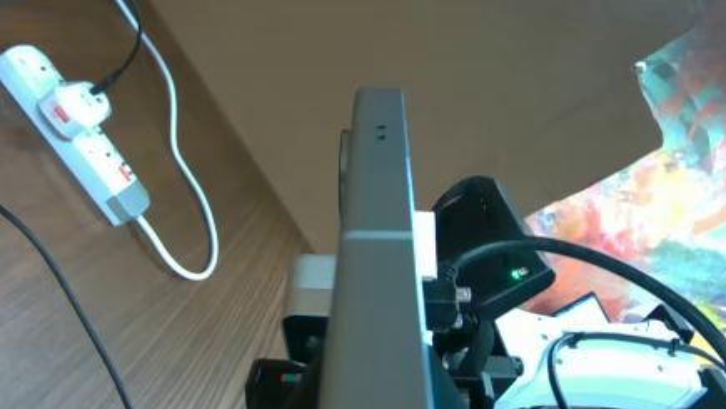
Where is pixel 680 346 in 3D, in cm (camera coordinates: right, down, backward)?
(23.3, 10.4, -39.5)

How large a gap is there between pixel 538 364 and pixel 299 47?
0.711 meters

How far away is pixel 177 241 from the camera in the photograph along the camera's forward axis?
0.666m

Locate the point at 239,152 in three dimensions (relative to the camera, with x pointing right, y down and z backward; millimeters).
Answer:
(-214, -91, -944)

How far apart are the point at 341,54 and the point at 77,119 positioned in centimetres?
48.2

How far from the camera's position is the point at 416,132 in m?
0.939

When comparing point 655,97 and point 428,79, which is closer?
point 428,79

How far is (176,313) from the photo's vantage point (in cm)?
60.1

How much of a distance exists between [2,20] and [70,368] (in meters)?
0.379

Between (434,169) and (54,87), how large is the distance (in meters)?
0.608

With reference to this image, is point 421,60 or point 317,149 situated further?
point 317,149

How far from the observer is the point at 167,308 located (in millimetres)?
594

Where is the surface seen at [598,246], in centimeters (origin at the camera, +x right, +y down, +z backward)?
(105.1, 18.5, -239.9)

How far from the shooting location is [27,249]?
46.8 cm

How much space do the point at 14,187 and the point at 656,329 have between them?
1.800 ft

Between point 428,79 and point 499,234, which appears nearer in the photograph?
point 499,234

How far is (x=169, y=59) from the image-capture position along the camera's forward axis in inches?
34.52

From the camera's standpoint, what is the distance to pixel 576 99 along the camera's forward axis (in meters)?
0.890

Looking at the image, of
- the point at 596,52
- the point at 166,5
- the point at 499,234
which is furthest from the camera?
the point at 166,5

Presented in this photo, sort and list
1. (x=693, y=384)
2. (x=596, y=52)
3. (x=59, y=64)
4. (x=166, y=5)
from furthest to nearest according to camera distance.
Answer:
1. (x=166, y=5)
2. (x=596, y=52)
3. (x=59, y=64)
4. (x=693, y=384)

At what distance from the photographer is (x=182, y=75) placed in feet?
2.926

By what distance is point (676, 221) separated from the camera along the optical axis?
2.317m

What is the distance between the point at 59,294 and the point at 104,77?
330mm
